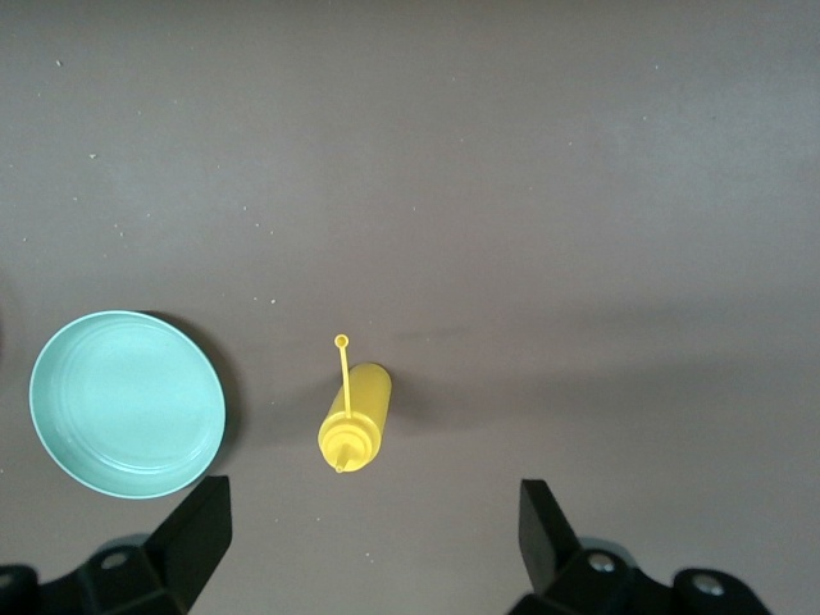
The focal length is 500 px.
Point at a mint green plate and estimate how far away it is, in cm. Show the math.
Location: (126, 397)
Endpoints: (31, 404), (224, 404)
Size in pixels = 224 − 31 = 193 px
Physical size ≈ 19.7 cm
Distance from the camera = focal length × physical size ÷ size in pixels = 500 × 19.7 ÷ 193 = 51.0 cm
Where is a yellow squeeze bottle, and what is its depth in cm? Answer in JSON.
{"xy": [351, 429], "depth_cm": 36.2}
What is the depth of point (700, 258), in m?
0.483
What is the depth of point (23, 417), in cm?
52.6
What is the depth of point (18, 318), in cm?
50.8
